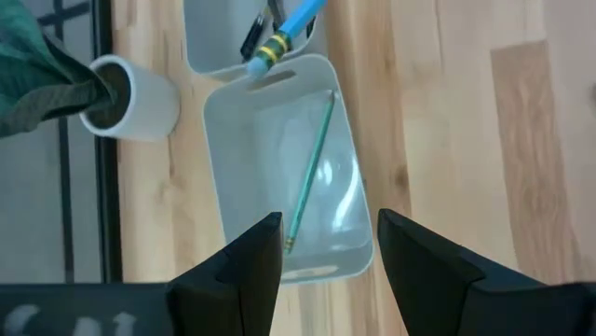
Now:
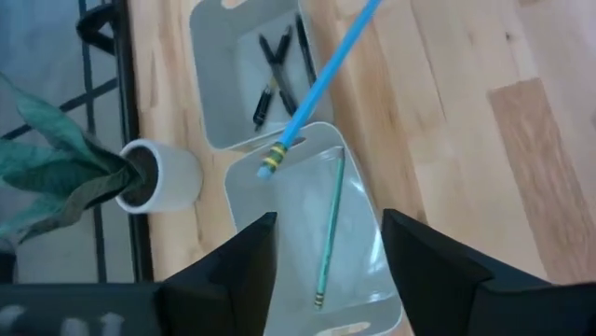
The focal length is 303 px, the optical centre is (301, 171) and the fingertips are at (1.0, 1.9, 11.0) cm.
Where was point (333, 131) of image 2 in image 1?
[328, 67]
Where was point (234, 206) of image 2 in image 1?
[211, 138]
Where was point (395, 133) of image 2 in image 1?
[389, 81]
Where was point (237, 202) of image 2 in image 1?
[215, 134]
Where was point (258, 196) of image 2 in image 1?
[237, 132]
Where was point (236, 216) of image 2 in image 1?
[212, 149]
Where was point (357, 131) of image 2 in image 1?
[349, 75]
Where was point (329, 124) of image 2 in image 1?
[324, 58]
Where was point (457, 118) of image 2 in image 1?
[455, 73]
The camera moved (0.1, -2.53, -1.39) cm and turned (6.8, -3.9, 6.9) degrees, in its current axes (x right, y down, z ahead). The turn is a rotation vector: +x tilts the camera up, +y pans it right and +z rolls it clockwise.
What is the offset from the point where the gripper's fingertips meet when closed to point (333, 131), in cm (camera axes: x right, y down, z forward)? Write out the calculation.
In image 1: (328, 67)
Lens distortion: small
Without the rotation = (328, 67) rotated by (-6.8, 3.9, -6.9) degrees = (337, 102)
Parallax in y = 102 - 131 = -29 px
Pixels from centre = 102 - 171 = -69 px
Depth = (focal length × move down - pixels from centre × move ahead) / parallax = (303 × (-2.53) - (-69) × (-1.39)) / (-29) = (-766.59 - 95.91) / (-29) = -862.5 / (-29) = 29.7 cm
Right of the camera = (x - centre x) × depth / focal length = (333 - 301) × 29.7 / 303 = 3.1 cm
Down from the camera = (y - centre y) × depth / focal length = (131 - 171) × 29.7 / 303 = -3.9 cm
Offset = (right, down, depth) - fingertips = (3.1, -3.9, 29.7) - (1.0, 1.9, 11.0) = (2.1, -5.8, 18.7) cm
Between the fingers? no
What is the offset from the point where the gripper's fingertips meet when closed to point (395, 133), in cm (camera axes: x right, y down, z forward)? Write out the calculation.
In image 1: (389, 81)
Lens distortion: small
Without the rotation = (389, 81) rotated by (-6.8, 3.9, -6.9) degrees = (399, 107)
Parallax in y = 107 - 133 = -26 px
Pixels from centre = 107 - 171 = -64 px
Depth = (focal length × move down - pixels from centre × move ahead) / parallax = (303 × (-2.53) - (-64) × (-1.39)) / (-26) = (-766.59 - 88.96) / (-26) = -855.55 / (-26) = 32.9 cm
Right of the camera = (x - centre x) × depth / focal length = (395 - 301) × 32.9 / 303 = 10.2 cm
Down from the camera = (y - centre y) × depth / focal length = (133 - 171) × 32.9 / 303 = -4.1 cm
Offset = (right, down, depth) - fingertips = (10.2, -4.1, 32.9) - (1.0, 1.9, 11.0) = (9.2, -6.0, 21.9) cm
Between the fingers? no
